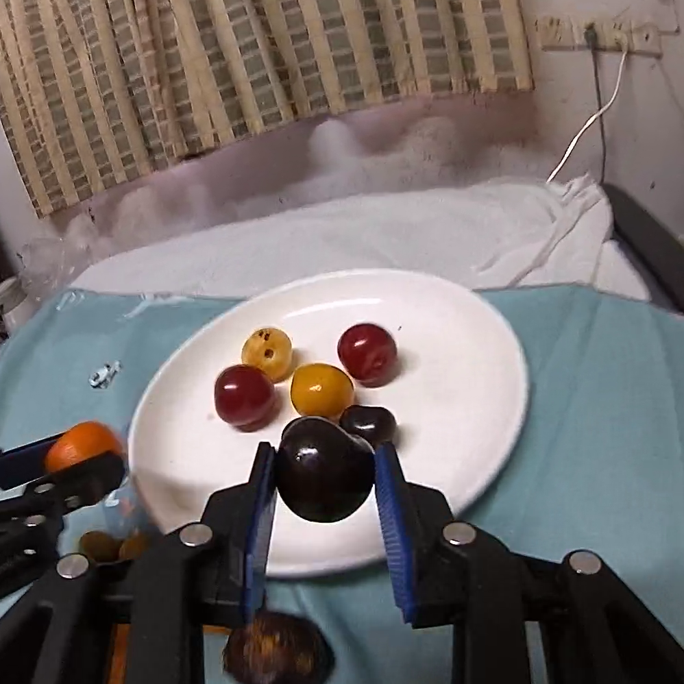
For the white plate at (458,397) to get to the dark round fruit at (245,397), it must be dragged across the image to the left.
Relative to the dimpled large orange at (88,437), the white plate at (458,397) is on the right in the image.
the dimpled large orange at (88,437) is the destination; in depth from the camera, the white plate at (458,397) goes closer
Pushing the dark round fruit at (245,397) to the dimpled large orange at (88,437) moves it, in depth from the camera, closer
